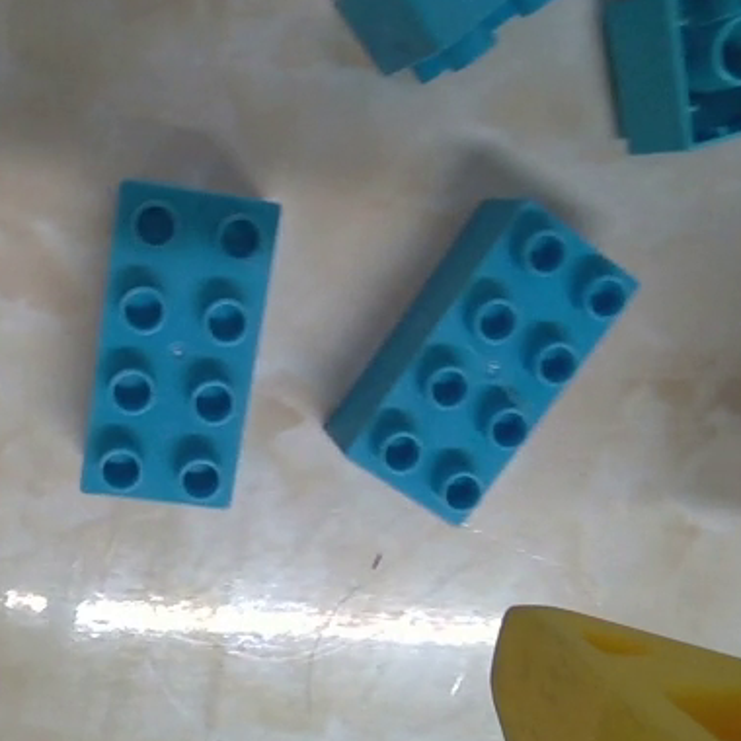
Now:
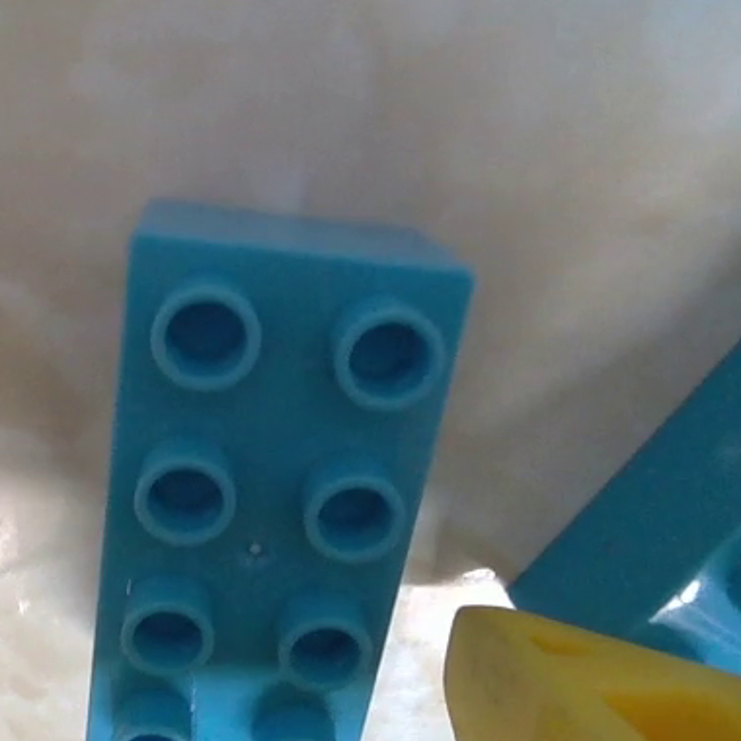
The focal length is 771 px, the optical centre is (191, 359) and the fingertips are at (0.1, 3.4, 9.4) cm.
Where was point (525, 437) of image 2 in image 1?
[326, 323]
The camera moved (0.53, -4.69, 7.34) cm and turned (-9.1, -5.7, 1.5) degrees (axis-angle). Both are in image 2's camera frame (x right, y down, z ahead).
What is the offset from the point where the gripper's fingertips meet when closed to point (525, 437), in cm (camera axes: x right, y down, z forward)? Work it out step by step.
Match in image 1: (326, 323)
Lens distortion: small
Without the rotation = (326, 323) rotated by (9.1, 5.7, -1.5) degrees = (408, 191)
Shift in y = 191 − 437 = -246 px
Pixels from centre = 191 − 359 = -168 px
Depth = (focal length × move down − pixels from centre × move ahead) / shift = (771 × (-4.69) − (-168) × 7.34) / (-246) = (-3615.99 − (-1233.12)) / (-246) = -2382.87 / (-246) = 9.7 cm
Right of the camera = (x − centre x) × depth / focal length = (525 − 191) × 9.7 / 771 = 4.2 cm
Down from the camera = (y − centre y) × depth / focal length = (437 − 359) × 9.7 / 771 = 1.0 cm
From the fingertips = (right, down, depth) − fingertips = (4.2, 1.0, 9.7) − (0.1, 3.4, 9.4) = (4.1, -2.4, 0.3) cm
Between the fingers? no
